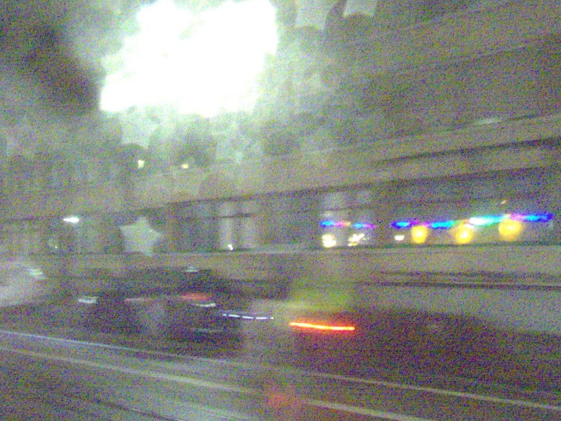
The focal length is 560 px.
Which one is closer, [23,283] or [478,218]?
[23,283]

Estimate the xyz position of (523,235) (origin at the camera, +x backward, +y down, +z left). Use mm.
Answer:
(-21189, 903, -8289)

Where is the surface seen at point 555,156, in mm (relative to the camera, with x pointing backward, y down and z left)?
(-20394, -1650, -8845)

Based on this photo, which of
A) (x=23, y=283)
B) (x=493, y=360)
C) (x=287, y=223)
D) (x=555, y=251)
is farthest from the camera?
(x=287, y=223)

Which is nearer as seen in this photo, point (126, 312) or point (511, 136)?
point (126, 312)

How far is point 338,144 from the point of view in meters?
25.1

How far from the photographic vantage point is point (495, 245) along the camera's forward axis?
2113 centimetres

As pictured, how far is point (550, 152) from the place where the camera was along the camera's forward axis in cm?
2052

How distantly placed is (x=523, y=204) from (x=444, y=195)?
105 inches

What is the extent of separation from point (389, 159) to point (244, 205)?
7442mm

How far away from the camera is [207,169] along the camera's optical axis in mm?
28188

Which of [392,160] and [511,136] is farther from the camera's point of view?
[392,160]

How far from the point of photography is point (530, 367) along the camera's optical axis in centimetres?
824

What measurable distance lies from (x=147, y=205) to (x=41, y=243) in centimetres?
1046

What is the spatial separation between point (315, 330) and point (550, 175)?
1563 cm

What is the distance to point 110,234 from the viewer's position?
32.6 m

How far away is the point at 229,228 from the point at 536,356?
20.4 m

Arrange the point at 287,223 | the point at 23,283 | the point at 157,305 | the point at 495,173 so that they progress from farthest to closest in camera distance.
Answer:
the point at 287,223
the point at 495,173
the point at 23,283
the point at 157,305

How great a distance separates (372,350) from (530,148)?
573 inches

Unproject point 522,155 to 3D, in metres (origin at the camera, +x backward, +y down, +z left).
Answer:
(-21.00, -1.76, -8.09)

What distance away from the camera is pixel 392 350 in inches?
341

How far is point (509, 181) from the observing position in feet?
70.2

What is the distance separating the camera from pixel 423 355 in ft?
27.7
